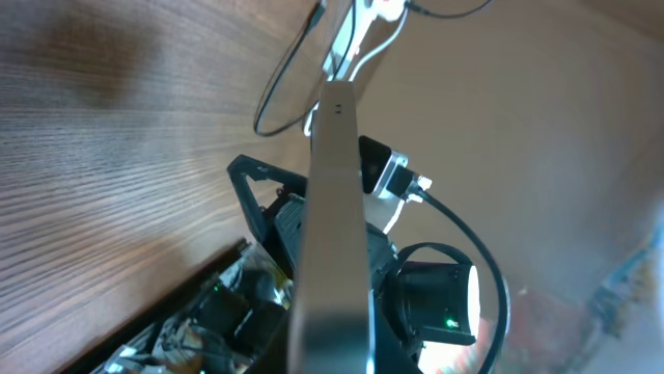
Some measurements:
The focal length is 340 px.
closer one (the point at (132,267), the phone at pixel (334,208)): the phone at pixel (334,208)
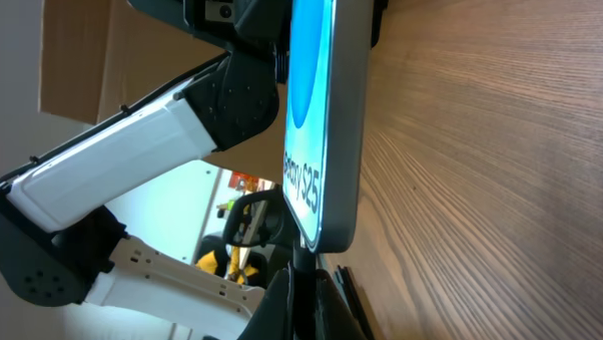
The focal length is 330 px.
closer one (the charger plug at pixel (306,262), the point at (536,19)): the charger plug at pixel (306,262)
